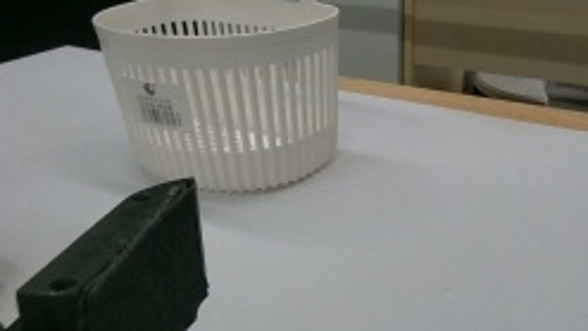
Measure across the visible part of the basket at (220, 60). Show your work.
Physical size ≈ 13.9 cm
Edge pixels: (117, 94), (336, 27)
Size in the image = √((336 - 117)² + (94 - 27)²) = 229 px
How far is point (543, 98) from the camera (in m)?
1.92
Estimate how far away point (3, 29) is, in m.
1.35
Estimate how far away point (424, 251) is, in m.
0.27
